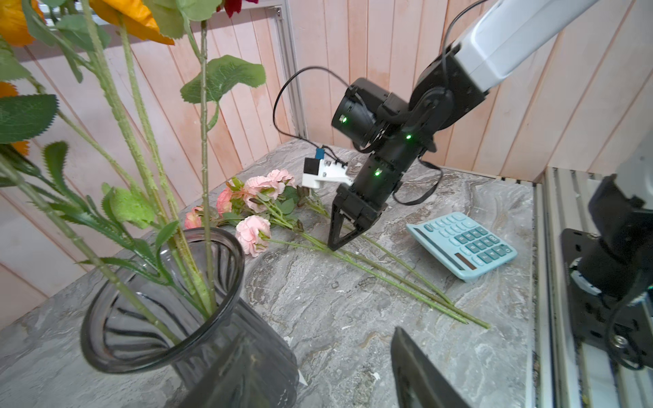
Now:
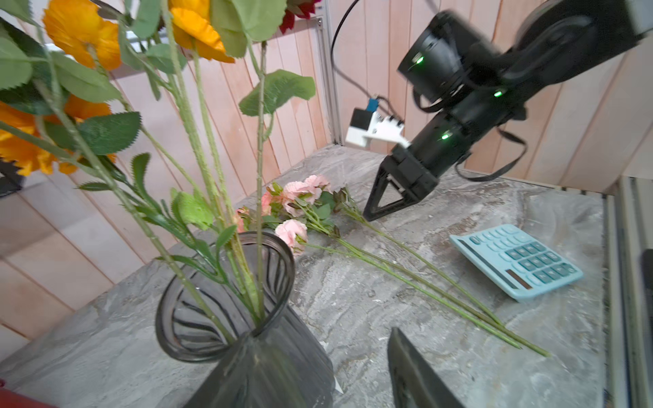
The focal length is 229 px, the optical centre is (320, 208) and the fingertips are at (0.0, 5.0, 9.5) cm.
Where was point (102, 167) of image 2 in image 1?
[1, 158]
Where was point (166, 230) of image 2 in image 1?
[95, 229]
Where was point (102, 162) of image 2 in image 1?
[3, 151]
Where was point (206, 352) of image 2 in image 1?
[141, 361]
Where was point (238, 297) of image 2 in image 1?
[186, 299]
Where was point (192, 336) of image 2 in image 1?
[129, 344]
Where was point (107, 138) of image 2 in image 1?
[9, 123]
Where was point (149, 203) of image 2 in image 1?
[71, 200]
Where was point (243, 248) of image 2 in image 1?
[190, 245]
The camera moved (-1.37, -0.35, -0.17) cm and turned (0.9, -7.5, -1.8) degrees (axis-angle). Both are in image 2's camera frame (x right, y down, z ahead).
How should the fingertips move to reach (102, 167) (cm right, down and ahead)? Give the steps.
In image 1: (1, 158)
Lens distortion: small
Without the rotation = (1, 158) rotated by (-0.9, 7.5, 1.8) degrees = (78, 161)
Shift in x = 78 - 102 = -24 px
Pixels from centre = 78 - 320 = -242 px
Depth = (focal length * move right - pixels from centre * move ahead) / shift = (229 * (-1.37) - (-242) * (-0.17)) / (-24) = (-313.73 - 41.14) / (-24) = -354.87 / (-24) = 14.8 cm
Right of the camera ≈ -14.2 cm
Down from the camera ≈ -2.5 cm
Offset = (right, down, depth) - fingertips = (-14.2, -2.5, 14.8) - (0.0, 5.0, 9.5) = (-14.2, -7.5, 5.3) cm
Between the fingers? no
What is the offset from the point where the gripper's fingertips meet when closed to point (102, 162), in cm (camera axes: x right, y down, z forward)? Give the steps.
In image 1: (3, 151)
Lens distortion: small
Without the rotation = (3, 151) rotated by (-0.9, 7.5, 1.8) degrees = (80, 155)
Shift in x = 80 - 102 = -22 px
Pixels from centre = 80 - 320 = -240 px
Depth = (focal length * move right - pixels from centre * move ahead) / shift = (229 * (-1.37) - (-240) * (-0.17)) / (-22) = (-313.73 - 40.8) / (-22) = -354.53 / (-22) = 16.1 cm
Right of the camera ≈ -15.4 cm
Down from the camera ≈ -3.1 cm
Offset = (right, down, depth) - fingertips = (-15.4, -3.1, 16.1) - (0.0, 5.0, 9.5) = (-15.4, -8.1, 6.6) cm
Between the fingers? no
